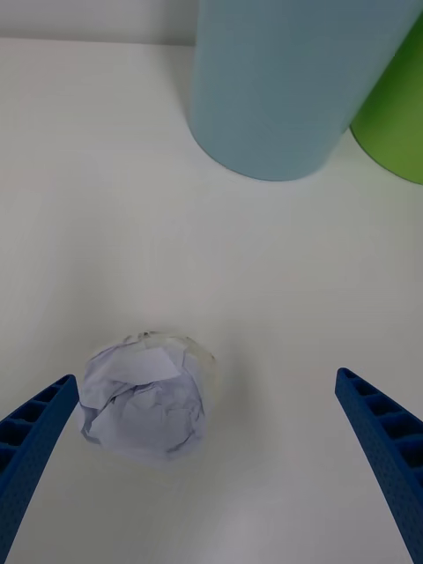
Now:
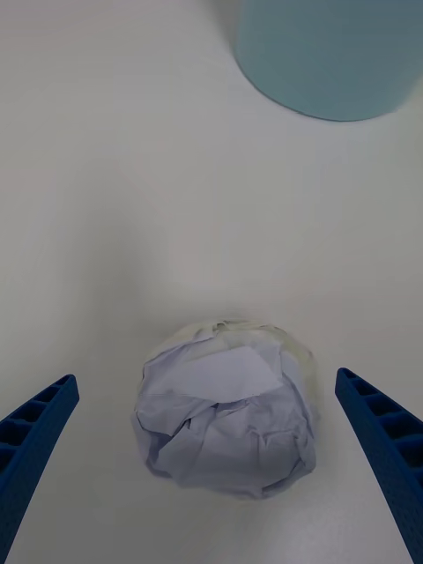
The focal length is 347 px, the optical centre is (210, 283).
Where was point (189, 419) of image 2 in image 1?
[114, 397]
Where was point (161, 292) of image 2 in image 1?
[112, 310]
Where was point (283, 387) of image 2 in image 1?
[182, 377]
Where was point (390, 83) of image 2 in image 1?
[304, 156]
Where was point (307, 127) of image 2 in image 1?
[242, 184]
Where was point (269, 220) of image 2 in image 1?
[204, 257]
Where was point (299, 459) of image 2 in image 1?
[192, 430]
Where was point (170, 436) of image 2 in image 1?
[100, 410]
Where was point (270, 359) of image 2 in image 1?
[175, 357]
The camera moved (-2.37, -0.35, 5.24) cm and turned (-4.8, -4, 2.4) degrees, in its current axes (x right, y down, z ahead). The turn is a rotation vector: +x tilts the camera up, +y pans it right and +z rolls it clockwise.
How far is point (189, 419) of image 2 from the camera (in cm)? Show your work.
Same point in image 1: (114, 397)
Lens distortion: small
Without the rotation = (114, 397) rotated by (4.8, 4, -2.4) degrees = (146, 367)
Disparity in y = 367 - 419 = -52 px
Pixels from centre = 367 - 283 = 84 px
Depth = (focal length × move down - pixels from centre × move ahead) / disparity = (347 × (-0.35) - 84 × 5.24) / (-52) = (-121.45 - 440.16) / (-52) = -561.61 / (-52) = 10.8 cm
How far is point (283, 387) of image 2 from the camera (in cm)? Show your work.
Same point in image 1: (182, 377)
Lens distortion: small
Without the rotation = (182, 377) rotated by (4.8, 4, -2.4) degrees = (210, 347)
Disparity in x = 210 - 283 = -73 px
Pixels from centre = 210 - 210 = 0 px
Depth = (focal length × move right - pixels from centre × move ahead) / disparity = (347 × (-2.37) - 0 × 5.24) / (-73) = (-822.39 - 0) / (-73) = -822.39 / (-73) = 11.3 cm
